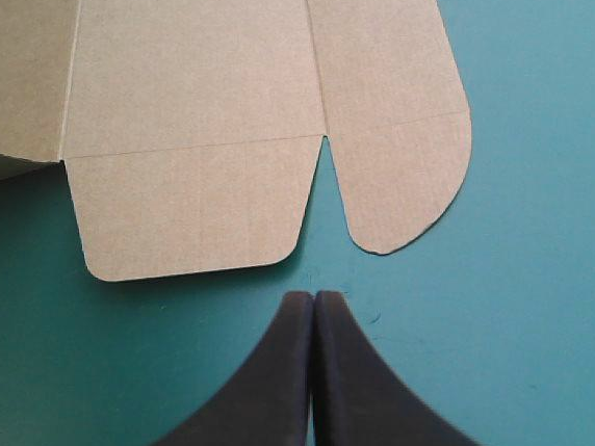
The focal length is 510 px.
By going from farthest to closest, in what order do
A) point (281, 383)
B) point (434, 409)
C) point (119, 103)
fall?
1. point (119, 103)
2. point (434, 409)
3. point (281, 383)

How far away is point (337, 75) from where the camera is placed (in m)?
0.38

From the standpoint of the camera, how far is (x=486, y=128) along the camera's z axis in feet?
1.14

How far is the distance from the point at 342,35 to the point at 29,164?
24.6 centimetres

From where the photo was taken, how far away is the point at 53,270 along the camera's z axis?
1.117 ft

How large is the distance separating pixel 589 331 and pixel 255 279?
193mm

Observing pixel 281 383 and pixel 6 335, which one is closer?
pixel 281 383

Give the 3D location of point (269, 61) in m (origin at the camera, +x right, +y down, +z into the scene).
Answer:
(-0.021, -0.124, 0.391)

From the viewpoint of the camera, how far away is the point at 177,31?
41.4cm

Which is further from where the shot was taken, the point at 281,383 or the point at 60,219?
the point at 60,219

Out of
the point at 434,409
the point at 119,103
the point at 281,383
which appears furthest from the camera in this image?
the point at 119,103

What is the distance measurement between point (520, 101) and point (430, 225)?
0.12 m

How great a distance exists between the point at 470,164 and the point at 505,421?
0.16 m

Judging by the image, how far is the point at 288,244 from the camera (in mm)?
324

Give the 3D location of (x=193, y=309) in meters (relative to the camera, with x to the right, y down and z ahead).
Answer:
(-0.063, 0.052, 0.319)

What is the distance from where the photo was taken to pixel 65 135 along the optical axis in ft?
1.24

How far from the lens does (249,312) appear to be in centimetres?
31.4

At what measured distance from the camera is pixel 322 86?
14.83 inches

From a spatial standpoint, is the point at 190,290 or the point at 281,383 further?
the point at 190,290

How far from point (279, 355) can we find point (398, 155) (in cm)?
27.5

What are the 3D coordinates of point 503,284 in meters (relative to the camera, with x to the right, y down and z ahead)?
(0.121, 0.036, 0.304)

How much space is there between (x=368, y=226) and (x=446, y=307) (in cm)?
6.8

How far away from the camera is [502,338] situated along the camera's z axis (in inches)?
11.48
